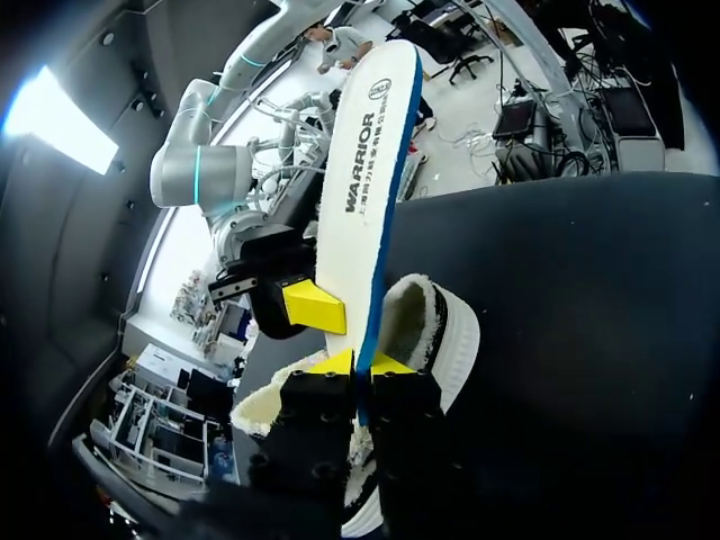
How far off is the insole located at (359, 170) from whoever took this picture? In m, please. -> around 0.11 m
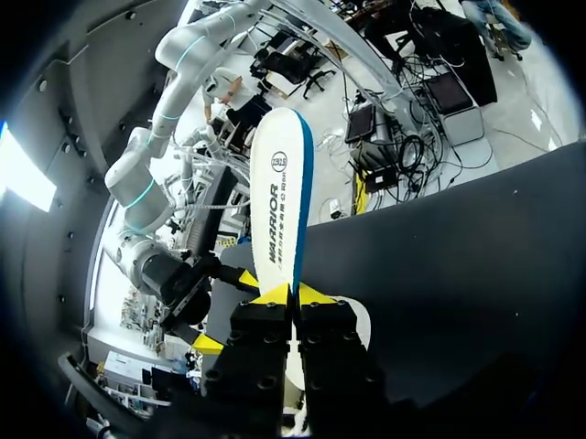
How far off is the insole located at (279, 200) from whoever took this picture? In m, please. -> around 0.11 m
